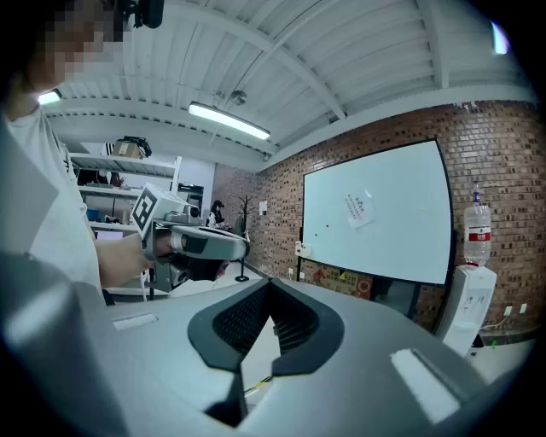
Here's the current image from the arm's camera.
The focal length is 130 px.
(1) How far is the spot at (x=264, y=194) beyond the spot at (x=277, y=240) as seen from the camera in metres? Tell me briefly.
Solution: Roughly 0.48 metres farther from the camera.
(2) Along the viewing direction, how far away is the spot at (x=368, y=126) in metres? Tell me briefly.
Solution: Roughly 1.21 metres from the viewpoint.
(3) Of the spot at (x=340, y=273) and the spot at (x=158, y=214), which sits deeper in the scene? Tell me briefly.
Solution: the spot at (x=340, y=273)
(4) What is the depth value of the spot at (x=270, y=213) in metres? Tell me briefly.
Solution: Estimated at 2.64 metres.
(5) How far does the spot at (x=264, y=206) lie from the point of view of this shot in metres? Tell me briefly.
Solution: About 2.79 metres from the camera.
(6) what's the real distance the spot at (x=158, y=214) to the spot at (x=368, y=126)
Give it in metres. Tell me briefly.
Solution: About 2.06 metres apart.
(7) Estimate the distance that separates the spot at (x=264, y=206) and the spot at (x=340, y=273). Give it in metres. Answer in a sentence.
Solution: My estimate is 2.04 metres.
